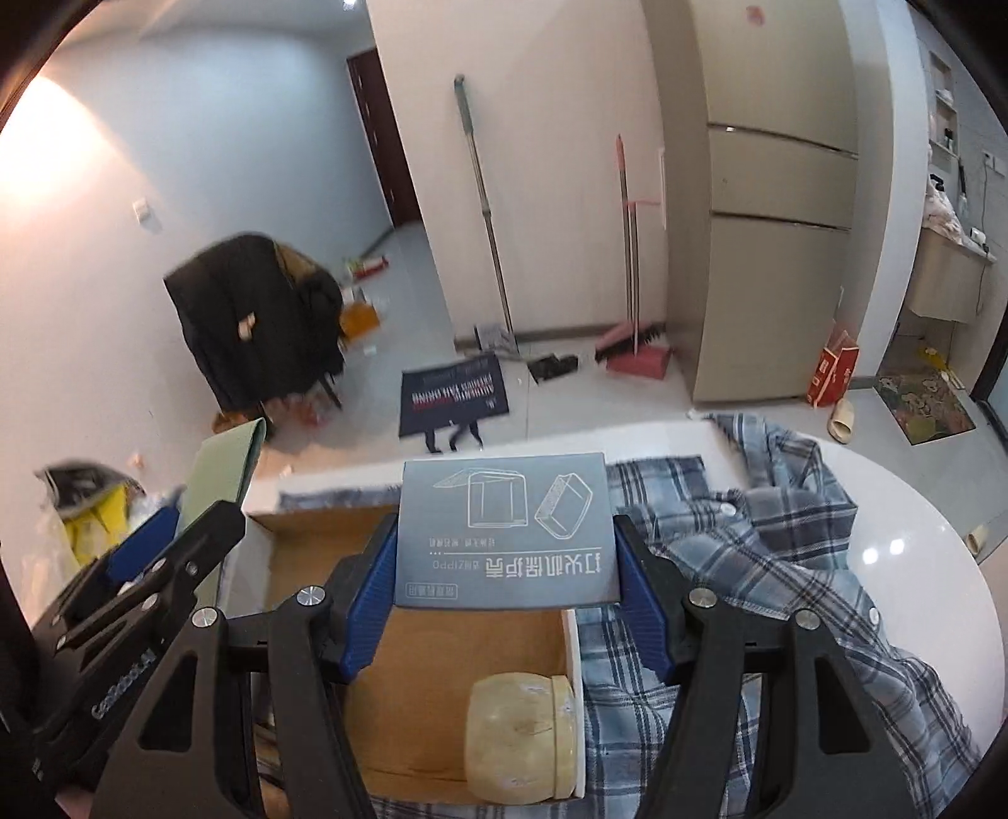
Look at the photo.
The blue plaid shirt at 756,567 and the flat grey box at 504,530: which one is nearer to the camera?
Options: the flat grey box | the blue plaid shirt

the flat grey box

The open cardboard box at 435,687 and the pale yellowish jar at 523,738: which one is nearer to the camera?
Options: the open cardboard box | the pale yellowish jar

the pale yellowish jar

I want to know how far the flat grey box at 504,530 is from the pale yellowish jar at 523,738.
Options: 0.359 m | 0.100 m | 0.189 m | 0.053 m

0.100 m

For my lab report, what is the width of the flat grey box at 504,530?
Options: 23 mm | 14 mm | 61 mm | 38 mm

61 mm

